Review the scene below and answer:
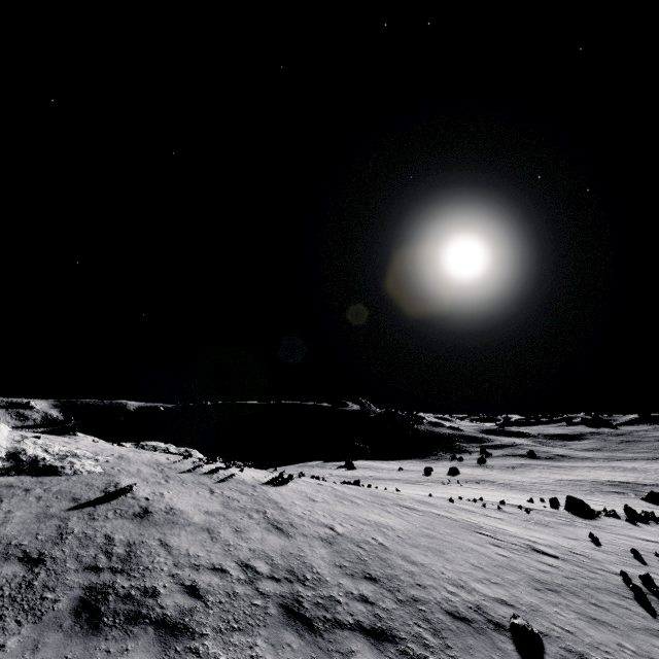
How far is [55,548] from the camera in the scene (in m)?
8.12

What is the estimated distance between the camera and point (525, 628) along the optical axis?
7.80 metres

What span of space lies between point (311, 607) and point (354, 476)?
133ft

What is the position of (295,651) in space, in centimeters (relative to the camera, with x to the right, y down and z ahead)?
(-66, 618, 632)

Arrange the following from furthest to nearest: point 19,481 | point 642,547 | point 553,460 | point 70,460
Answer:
point 553,460
point 642,547
point 70,460
point 19,481

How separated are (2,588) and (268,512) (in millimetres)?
7483

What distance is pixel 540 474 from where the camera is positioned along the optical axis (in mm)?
53750

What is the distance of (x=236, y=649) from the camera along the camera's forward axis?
20.1 ft

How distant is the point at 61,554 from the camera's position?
7.93 meters

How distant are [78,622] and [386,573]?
751 cm

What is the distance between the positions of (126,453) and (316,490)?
1017cm

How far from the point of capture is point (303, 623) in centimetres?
710

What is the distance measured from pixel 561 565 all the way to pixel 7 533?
1779cm

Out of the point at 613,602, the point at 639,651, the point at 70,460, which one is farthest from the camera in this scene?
the point at 70,460

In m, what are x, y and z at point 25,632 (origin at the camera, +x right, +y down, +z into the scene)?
(-5.30, 5.28, 5.74)

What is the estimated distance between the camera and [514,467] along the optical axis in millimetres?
60031

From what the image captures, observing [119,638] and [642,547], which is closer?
[119,638]

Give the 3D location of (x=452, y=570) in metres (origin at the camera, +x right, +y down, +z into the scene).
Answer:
(3.93, 7.71, 10.52)

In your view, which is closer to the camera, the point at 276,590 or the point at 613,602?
the point at 276,590

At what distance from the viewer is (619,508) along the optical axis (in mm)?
30156

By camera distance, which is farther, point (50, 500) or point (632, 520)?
point (632, 520)

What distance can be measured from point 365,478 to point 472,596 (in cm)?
3644

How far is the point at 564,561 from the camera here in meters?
12.9
